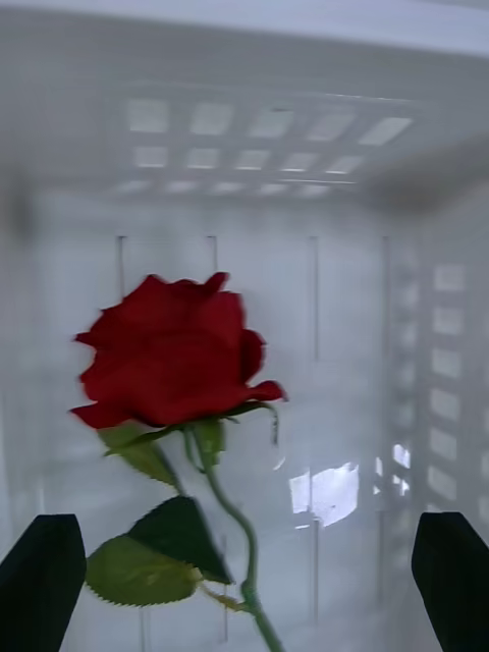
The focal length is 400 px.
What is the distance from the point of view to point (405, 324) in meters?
0.260

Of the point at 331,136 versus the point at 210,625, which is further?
the point at 210,625

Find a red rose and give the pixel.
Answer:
(172, 351)

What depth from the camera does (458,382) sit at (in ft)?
0.771

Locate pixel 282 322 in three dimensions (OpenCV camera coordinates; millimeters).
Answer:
(26, -3, 243)

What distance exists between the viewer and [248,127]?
16.1 centimetres

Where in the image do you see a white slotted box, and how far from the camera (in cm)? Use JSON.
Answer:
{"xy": [265, 132], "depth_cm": 16.6}

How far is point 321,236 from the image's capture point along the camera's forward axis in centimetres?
24.2

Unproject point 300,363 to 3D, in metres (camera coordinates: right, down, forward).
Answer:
(0.037, 0.022, 0.248)

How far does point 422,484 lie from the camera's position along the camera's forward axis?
0.865 feet

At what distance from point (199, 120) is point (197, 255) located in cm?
8.3

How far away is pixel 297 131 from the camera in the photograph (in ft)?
0.548

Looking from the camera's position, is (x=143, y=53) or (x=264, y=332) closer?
(x=143, y=53)

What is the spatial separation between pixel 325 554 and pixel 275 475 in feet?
0.216

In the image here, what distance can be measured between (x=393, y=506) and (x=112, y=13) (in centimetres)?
29.6

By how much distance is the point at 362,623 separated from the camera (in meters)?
0.267

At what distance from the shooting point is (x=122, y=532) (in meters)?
0.235

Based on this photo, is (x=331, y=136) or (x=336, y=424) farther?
(x=336, y=424)

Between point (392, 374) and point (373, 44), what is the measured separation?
19.3 centimetres
